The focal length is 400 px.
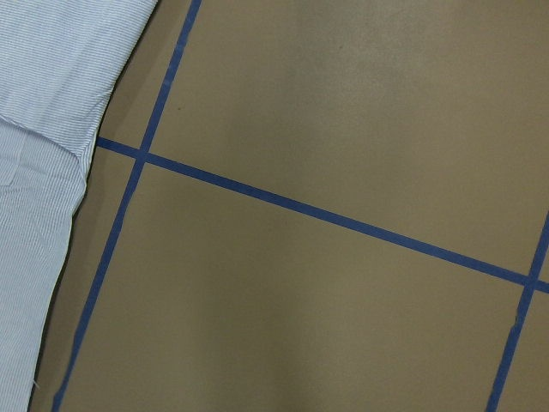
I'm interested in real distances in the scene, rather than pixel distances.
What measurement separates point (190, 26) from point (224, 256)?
0.24m

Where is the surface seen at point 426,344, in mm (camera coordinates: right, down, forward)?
(146, 135, 382)

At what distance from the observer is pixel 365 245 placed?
389mm

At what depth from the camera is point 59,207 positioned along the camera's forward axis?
398 millimetres

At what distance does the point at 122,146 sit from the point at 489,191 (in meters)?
0.37

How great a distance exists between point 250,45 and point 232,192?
0.15 meters

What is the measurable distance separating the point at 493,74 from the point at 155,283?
39.4 centimetres

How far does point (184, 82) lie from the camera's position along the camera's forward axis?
15.87 inches

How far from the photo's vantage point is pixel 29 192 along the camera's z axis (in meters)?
0.40

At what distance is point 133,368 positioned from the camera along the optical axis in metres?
0.39

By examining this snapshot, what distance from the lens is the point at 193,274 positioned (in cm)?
39.4

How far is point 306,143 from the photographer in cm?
39.5

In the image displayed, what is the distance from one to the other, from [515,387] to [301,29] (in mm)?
407

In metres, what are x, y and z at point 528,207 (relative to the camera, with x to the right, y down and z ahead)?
(0.246, 0.002, 0.384)

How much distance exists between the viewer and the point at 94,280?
0.40 metres

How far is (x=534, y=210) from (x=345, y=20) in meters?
0.26

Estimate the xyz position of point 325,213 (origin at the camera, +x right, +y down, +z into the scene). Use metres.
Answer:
(0.049, 0.008, 0.391)

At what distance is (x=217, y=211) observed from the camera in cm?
39.6
